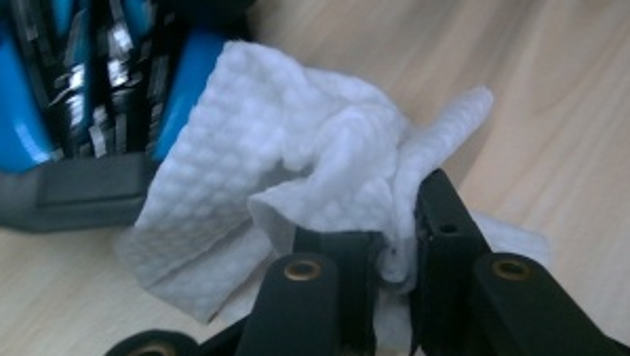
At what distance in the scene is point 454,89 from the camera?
5.04 inches

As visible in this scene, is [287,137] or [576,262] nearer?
[287,137]

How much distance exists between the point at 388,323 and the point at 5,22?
9.9cm

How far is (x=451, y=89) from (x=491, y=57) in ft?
0.057

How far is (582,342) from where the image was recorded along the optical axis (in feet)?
0.173

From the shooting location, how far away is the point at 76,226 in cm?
8.1

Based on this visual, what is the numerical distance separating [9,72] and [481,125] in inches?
4.45

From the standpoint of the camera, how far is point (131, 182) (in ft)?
0.279

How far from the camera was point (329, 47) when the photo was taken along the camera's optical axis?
13.0cm

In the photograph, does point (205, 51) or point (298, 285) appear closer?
point (298, 285)

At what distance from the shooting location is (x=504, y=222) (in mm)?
112

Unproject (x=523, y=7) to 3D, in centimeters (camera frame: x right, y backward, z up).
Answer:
(6.5, -13.8, 5.3)

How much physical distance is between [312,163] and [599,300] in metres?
0.086

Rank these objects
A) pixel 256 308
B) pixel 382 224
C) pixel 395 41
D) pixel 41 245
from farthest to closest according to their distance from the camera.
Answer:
pixel 395 41 → pixel 41 245 → pixel 382 224 → pixel 256 308

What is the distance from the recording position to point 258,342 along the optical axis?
56mm

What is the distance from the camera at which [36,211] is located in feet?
0.266

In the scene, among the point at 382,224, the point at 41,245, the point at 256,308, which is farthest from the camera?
the point at 41,245

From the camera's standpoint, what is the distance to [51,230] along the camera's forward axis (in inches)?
3.18

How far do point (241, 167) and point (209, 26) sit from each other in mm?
35

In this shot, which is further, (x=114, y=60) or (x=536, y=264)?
(x=114, y=60)

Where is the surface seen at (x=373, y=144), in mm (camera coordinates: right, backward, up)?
(11, -85, 6)

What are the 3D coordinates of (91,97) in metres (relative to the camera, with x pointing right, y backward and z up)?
(-0.044, -0.092, 0.016)

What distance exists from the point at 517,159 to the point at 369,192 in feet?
0.198
